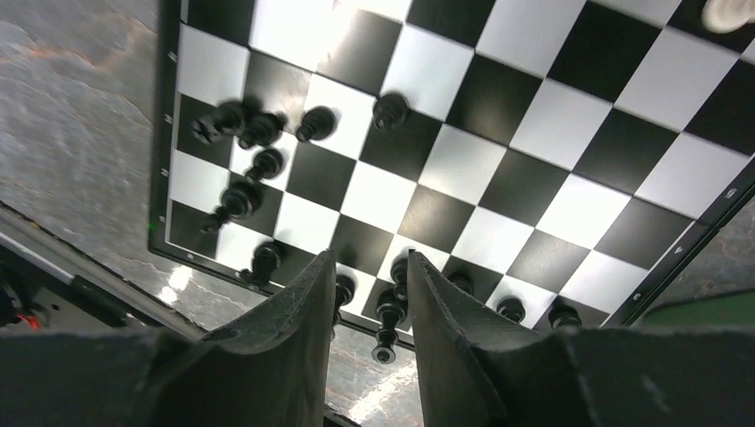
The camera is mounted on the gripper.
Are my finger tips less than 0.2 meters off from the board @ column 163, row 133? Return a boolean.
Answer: true
